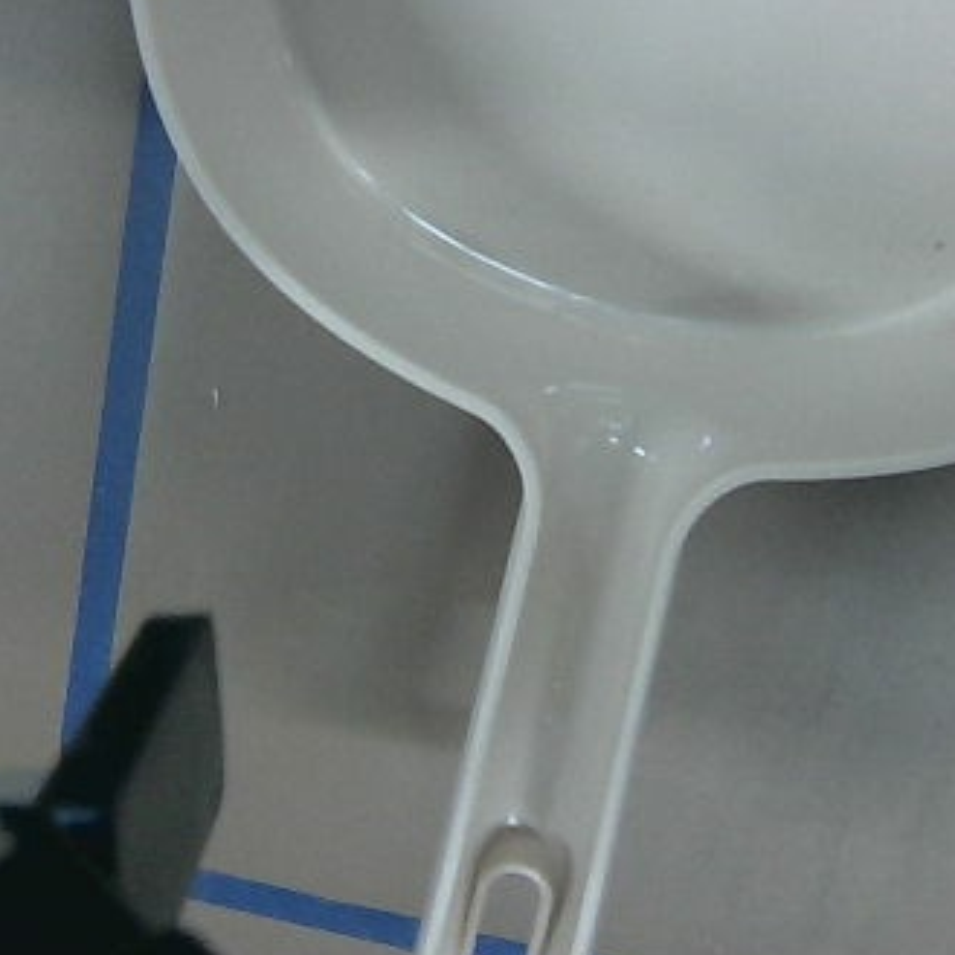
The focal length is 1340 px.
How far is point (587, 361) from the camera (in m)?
0.278
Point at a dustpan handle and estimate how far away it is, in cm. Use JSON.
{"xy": [616, 492], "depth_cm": 25.3}
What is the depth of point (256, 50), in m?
0.278
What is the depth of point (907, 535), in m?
0.300
